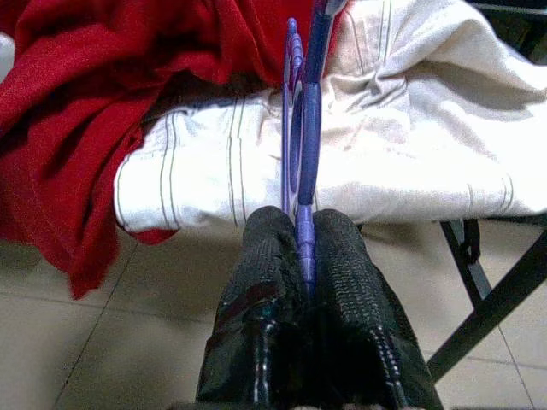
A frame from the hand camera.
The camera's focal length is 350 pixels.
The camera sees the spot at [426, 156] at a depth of 26.6 cm.
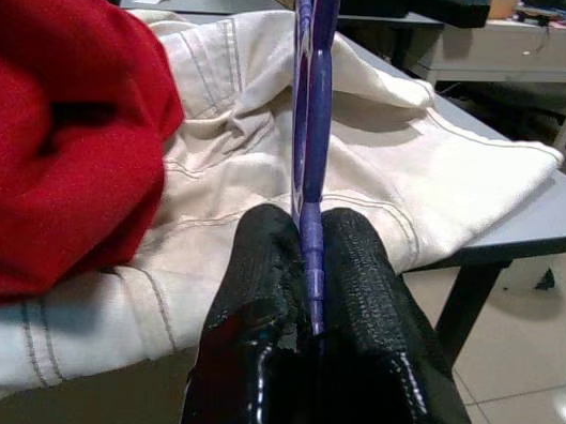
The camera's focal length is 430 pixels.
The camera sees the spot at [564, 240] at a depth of 30.3 cm.
